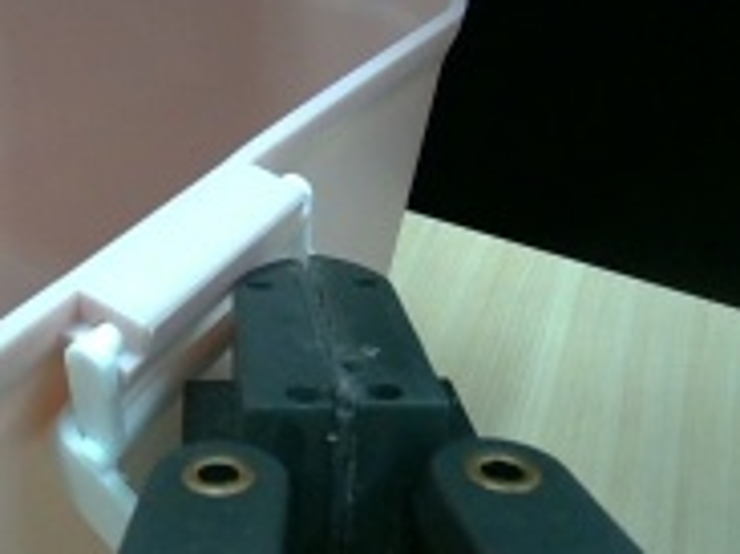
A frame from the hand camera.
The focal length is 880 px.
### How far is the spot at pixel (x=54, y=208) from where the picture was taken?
Roughly 274mm.

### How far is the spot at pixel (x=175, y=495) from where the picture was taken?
Roughly 65mm.

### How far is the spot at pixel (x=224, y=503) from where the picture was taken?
Roughly 64mm.

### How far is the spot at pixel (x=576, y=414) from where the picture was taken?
Roughly 277mm.

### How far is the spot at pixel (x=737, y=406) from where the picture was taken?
Roughly 292mm.

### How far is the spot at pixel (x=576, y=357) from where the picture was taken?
Roughly 298mm.

